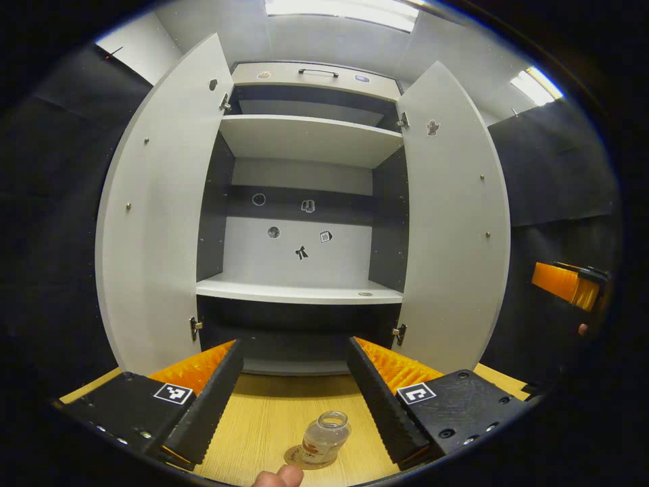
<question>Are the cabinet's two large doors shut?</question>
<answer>No, they're open.</answer>
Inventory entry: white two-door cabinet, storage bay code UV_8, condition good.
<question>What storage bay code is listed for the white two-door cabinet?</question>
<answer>The storage bay code listed is UV_8.</answer>
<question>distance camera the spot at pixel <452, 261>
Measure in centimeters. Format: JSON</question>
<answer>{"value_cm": 31.8}</answer>
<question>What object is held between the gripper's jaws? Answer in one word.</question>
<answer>Nothing</answer>
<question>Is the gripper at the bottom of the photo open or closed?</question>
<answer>It's open.</answer>
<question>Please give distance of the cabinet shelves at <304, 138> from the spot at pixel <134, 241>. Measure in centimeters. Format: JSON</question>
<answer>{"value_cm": 48.4}</answer>
